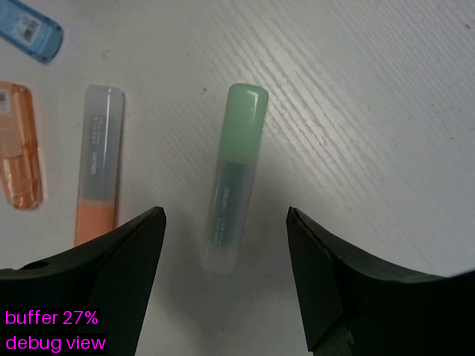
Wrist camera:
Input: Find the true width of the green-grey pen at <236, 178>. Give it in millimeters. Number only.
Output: 24
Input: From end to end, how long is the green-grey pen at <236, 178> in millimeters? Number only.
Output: 120
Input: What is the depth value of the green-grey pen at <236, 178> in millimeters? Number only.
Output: 177
